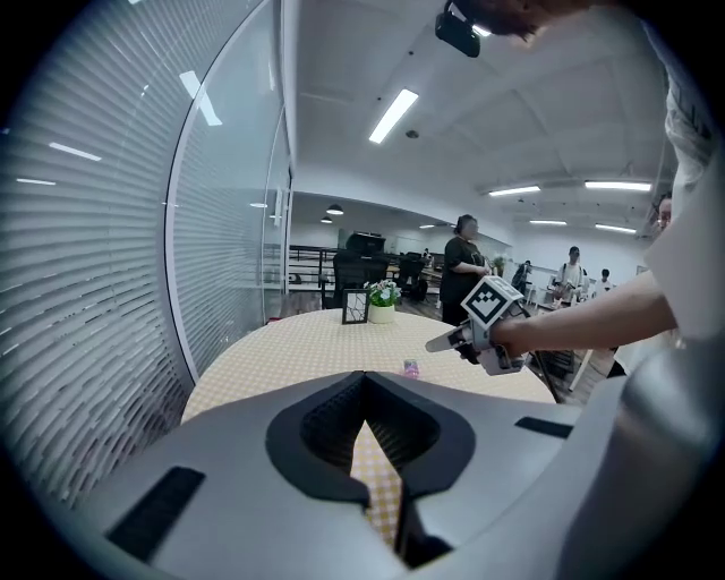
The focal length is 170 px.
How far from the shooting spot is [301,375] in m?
0.387

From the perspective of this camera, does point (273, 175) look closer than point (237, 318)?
No

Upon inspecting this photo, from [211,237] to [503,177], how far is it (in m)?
5.480

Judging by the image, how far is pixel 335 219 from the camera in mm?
4295

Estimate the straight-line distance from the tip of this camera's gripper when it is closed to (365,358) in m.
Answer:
0.410

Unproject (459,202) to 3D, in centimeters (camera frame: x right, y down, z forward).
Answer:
(259.6, -236.5, 394.3)

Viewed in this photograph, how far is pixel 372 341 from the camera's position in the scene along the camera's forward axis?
0.587m

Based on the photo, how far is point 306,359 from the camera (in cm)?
45.0

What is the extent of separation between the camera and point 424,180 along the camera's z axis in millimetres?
3547

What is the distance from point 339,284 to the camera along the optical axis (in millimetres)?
1452

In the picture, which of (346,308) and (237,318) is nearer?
(346,308)

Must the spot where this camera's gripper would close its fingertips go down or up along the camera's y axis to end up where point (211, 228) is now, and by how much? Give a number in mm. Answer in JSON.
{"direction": "up", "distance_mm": 294}

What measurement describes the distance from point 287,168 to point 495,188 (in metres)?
5.061

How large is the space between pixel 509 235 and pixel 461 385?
22.849 ft

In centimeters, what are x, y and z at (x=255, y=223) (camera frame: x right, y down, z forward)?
(-77.9, -48.1, 107.6)

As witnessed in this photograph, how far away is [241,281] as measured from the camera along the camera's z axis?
0.908 m

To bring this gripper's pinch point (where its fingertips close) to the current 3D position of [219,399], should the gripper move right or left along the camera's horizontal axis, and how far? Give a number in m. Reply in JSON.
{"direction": "left", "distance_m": 0.311}

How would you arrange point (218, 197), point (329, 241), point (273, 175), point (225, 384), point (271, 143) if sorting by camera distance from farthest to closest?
point (329, 241) > point (273, 175) > point (271, 143) > point (218, 197) > point (225, 384)

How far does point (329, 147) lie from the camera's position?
282.0 cm

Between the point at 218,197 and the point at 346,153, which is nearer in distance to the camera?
the point at 218,197

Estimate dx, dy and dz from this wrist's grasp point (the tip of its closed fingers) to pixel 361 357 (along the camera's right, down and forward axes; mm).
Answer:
(-11, 150, 382)

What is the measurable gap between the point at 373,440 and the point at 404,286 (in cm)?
339.1

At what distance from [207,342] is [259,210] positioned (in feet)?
3.492

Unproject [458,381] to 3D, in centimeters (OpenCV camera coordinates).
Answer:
(26.4, 25.3, 40.4)

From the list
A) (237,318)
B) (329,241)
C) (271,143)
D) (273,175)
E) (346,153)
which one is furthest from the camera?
(329,241)

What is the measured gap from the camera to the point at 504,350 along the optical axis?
0.738ft

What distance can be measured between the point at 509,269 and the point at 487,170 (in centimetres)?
337.1
